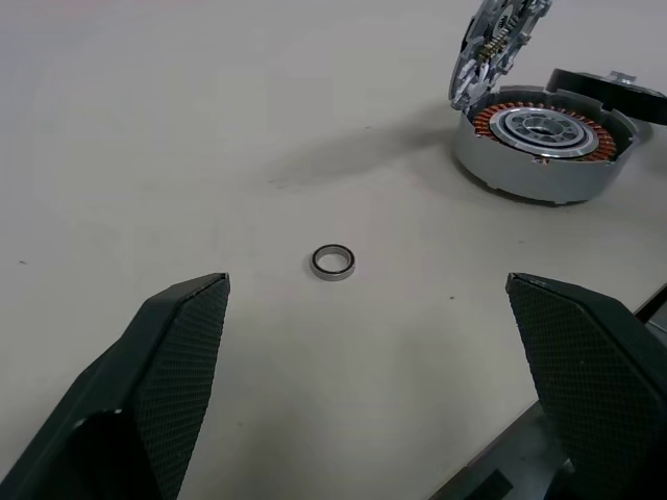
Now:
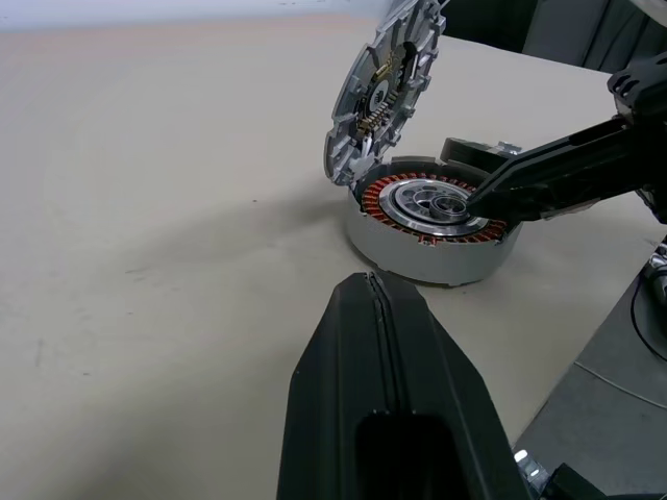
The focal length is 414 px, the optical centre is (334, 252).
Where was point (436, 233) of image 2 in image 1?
[546, 155]
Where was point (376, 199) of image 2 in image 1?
[486, 125]
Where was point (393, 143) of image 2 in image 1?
[505, 71]
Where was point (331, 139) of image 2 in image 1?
[462, 60]
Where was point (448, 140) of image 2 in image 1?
[557, 70]
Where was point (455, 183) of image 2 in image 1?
[564, 112]
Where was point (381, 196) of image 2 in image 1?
[492, 122]
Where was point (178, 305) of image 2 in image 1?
[317, 209]
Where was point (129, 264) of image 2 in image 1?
[270, 176]
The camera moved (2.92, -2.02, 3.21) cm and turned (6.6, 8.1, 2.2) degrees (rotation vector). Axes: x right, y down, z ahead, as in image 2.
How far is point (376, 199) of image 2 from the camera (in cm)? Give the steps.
Same point in image 1: (486, 125)
Lens distortion: small
With the camera's turn undone = (486, 125) rotated by (-6.6, -8.1, -2.2) degrees = (416, 175)
Parallax in x = 416 − 376 = 40 px
Pixels from centre = 416 − 334 = 82 px
Depth = (focal length × move right − pixels from centre × move ahead) ÷ parallax = (414 × 2.92 − 82 × 3.21) ÷ 40 = (1208.88 − 263.22) ÷ 40 = 945.66 ÷ 40 = 23.6 cm
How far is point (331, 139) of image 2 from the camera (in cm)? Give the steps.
Same point in image 1: (462, 60)
Lens distortion: small
With the camera's turn undone = (462, 60) rotated by (-6.6, -8.1, -2.2) degrees = (390, 117)
Parallax in x = 390 − 331 = 59 px
Pixels from centre = 390 − 334 = 56 px
Depth = (focal length × move right − pixels from centre × move ahead) ÷ parallax = (414 × 2.92 − 56 × 3.21) ÷ 59 = (1208.88 − 179.76) ÷ 59 = 1029.12 ÷ 59 = 17.4 cm
